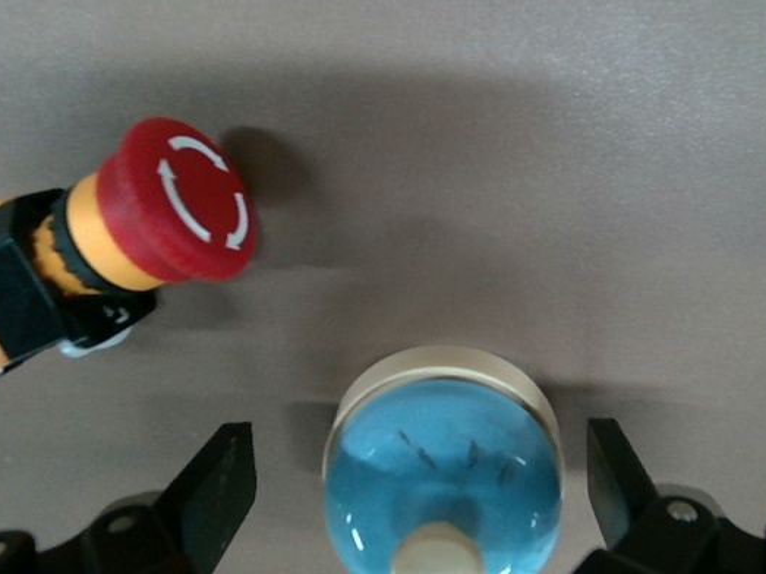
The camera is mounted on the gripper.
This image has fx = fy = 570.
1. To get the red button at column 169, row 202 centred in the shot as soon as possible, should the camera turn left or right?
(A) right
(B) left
B
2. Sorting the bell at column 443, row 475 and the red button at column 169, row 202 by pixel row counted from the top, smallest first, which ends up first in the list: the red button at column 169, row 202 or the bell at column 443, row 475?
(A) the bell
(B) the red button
B
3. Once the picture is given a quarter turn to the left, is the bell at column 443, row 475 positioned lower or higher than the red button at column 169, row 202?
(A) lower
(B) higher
B
